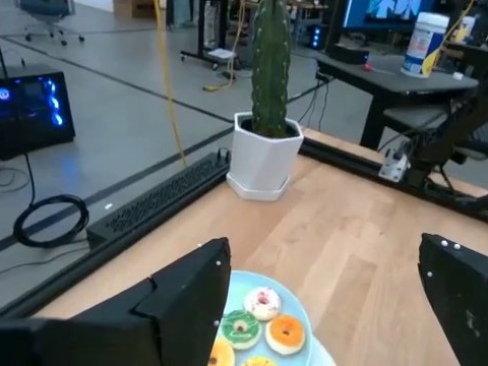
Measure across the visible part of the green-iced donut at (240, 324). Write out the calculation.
Physical span ≈ 4.1 cm
Edges: (227, 340), (254, 317)
Span in pixels = √((254 - 227)² + (340 - 317)²) = 35 px
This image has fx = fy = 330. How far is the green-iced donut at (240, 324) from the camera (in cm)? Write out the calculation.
Distance = focal length · physical span / span in pixels = 330 · 4.1 / 35 = 38.7 cm
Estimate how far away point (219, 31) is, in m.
4.343
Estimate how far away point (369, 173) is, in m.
0.806
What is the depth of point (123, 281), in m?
0.451
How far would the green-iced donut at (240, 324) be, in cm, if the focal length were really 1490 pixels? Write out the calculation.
Distance = focal length · physical span / span in pixels = 1490 · 4.1 / 35 = 174.5 cm
